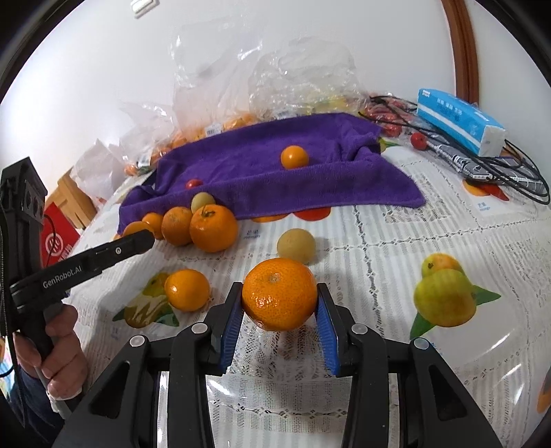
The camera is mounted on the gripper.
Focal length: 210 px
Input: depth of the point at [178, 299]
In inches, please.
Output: 5.2in.
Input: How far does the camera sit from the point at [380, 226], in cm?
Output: 16.7cm.
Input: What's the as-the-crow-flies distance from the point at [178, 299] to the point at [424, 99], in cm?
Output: 44.1cm.
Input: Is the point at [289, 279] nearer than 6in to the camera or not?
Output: Yes.
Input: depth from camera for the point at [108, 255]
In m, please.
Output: 0.120m.
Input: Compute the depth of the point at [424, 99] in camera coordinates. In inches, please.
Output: 9.7in.
